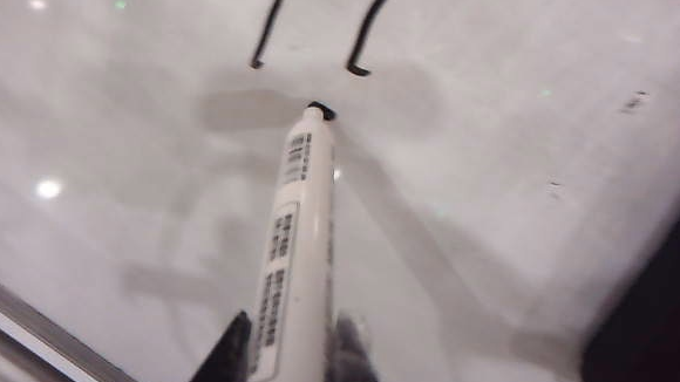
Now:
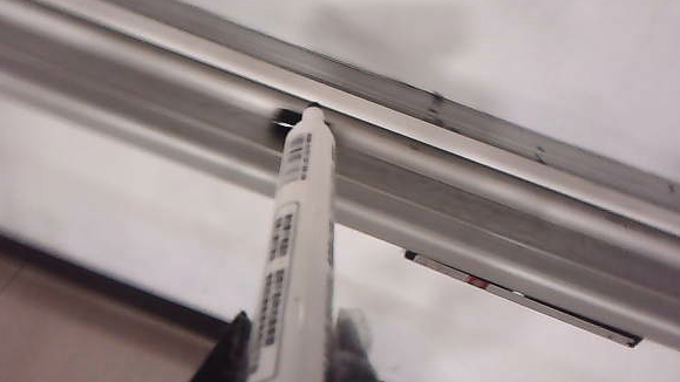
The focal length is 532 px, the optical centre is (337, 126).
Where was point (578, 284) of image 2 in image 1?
out of view
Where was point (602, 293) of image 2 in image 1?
out of view
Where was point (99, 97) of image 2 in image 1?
out of view
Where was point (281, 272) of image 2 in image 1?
on the gripper
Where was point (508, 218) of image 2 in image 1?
out of view
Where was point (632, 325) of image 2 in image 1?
out of view
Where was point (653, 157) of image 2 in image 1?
out of view
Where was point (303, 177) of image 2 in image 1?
moved
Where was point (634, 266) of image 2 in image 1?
out of view
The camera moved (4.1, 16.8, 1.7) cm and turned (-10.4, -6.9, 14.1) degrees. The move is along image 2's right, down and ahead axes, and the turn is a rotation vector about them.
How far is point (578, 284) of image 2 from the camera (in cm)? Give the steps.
In image 1: out of view, so can't triangulate
Estimated depth ~ 26.4 cm
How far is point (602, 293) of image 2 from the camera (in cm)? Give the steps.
In image 1: out of view, so can't triangulate
Estimated depth ~ 26.3 cm
